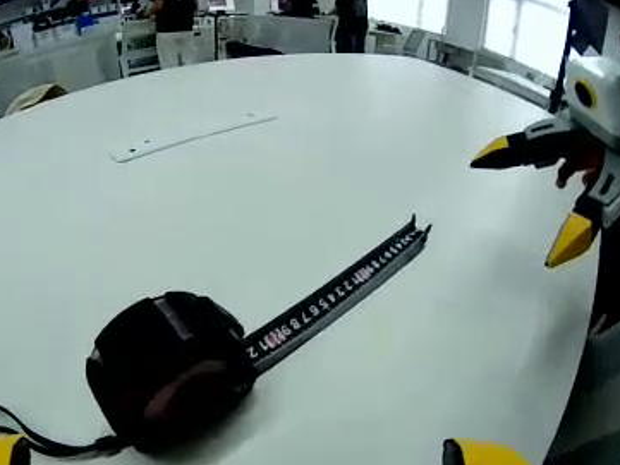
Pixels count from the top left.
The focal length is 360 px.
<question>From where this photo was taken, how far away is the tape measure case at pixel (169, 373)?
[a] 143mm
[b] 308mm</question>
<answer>[a]</answer>
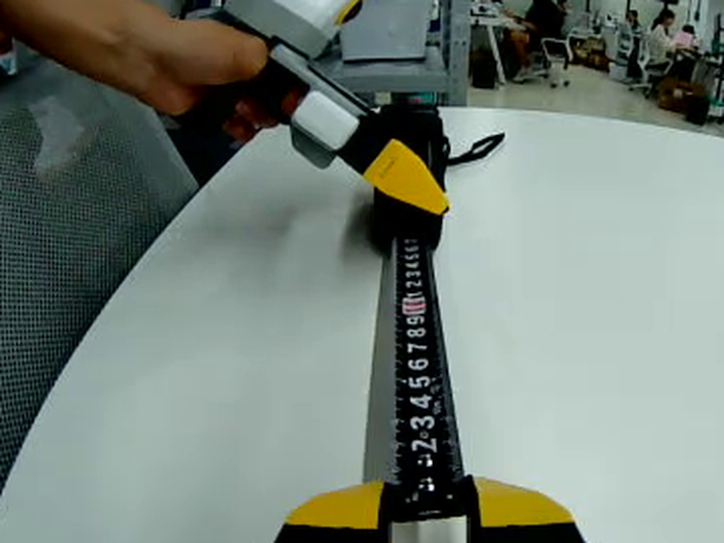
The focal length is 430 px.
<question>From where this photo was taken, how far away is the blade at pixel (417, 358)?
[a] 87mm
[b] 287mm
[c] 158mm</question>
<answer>[c]</answer>
